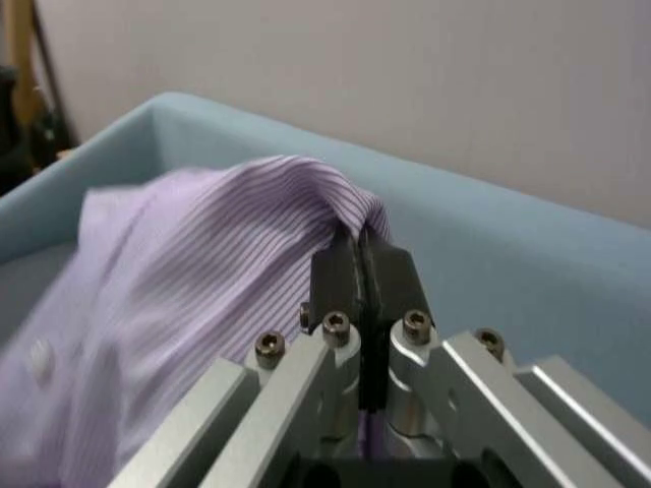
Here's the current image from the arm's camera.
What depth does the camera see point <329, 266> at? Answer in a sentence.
It's 121 mm away.
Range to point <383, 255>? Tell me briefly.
About 124 mm.
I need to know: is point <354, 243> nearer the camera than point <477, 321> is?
yes
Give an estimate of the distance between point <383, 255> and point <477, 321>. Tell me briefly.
Roughly 431 mm.
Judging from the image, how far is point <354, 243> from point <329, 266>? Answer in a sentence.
It's about 19 mm.
